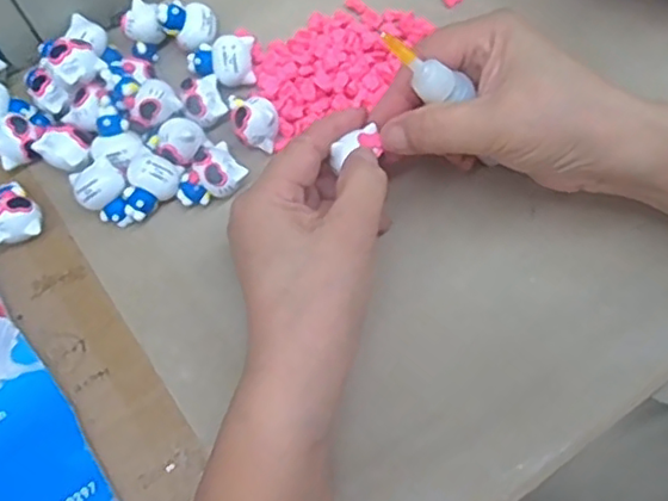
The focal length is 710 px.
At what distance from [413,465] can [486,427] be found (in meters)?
0.04

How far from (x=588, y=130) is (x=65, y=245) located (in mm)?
255

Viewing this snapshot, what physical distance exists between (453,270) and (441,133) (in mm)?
75

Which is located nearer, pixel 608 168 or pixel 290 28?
pixel 608 168

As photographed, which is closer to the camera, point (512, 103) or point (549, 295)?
point (512, 103)

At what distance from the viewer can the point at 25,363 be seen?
0.34 m

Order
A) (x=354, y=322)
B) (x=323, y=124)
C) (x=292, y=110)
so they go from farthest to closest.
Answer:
(x=292, y=110) > (x=323, y=124) > (x=354, y=322)

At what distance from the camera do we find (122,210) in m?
0.35

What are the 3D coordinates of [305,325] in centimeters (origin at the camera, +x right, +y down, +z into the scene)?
(-1.1, 2.9, 27.5)

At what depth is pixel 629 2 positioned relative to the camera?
0.40 meters

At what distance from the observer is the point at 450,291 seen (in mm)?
348

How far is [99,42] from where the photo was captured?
14.59 inches

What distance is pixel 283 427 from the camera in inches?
10.72

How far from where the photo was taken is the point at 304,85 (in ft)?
1.24

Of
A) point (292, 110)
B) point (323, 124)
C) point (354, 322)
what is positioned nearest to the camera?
point (354, 322)

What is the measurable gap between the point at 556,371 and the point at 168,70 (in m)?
0.26

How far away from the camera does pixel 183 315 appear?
1.129ft

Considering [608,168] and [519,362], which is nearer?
[608,168]

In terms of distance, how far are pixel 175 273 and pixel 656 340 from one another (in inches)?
9.27

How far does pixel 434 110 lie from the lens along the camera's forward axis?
0.31 meters

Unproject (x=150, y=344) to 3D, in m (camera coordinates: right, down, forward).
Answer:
(-0.088, 0.045, 0.341)

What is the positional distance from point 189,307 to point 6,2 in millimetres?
175

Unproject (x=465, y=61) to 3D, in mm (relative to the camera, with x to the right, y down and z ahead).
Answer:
(59, -85, 317)
